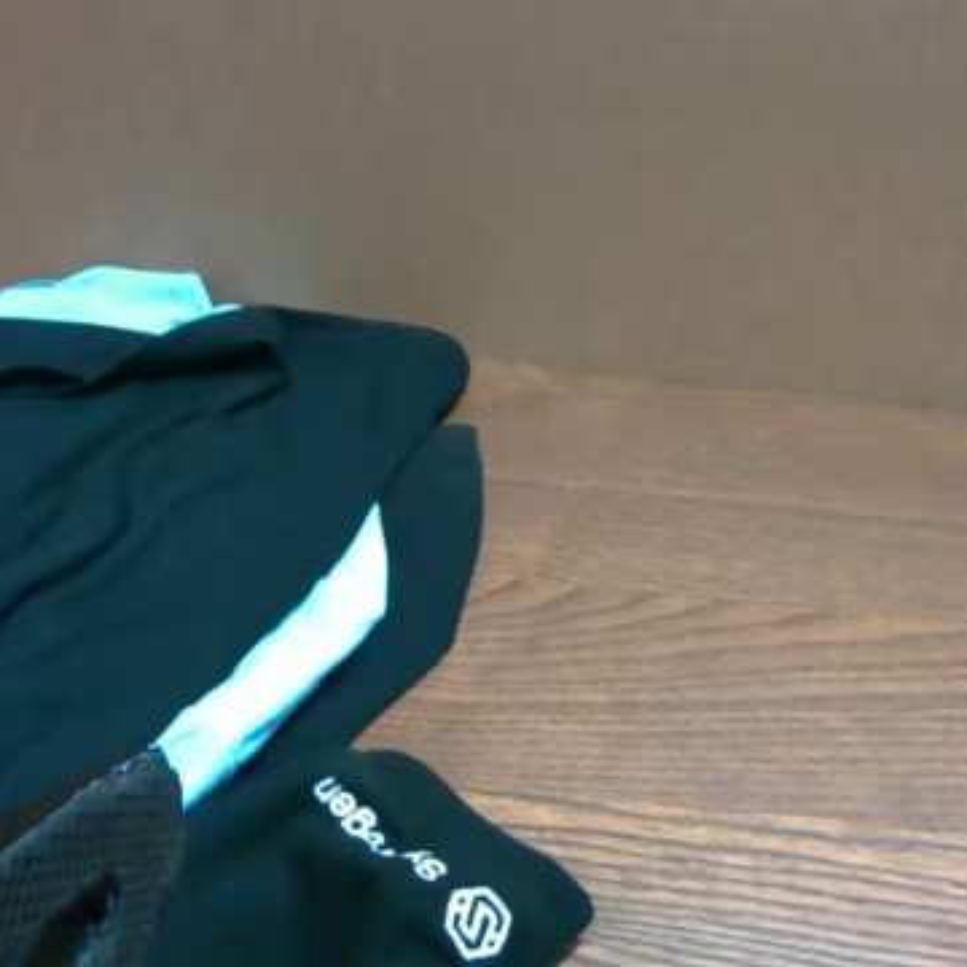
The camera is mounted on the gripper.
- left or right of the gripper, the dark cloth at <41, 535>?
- left
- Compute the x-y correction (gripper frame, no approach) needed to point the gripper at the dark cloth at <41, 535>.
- left 0.240 m; down 0.110 m
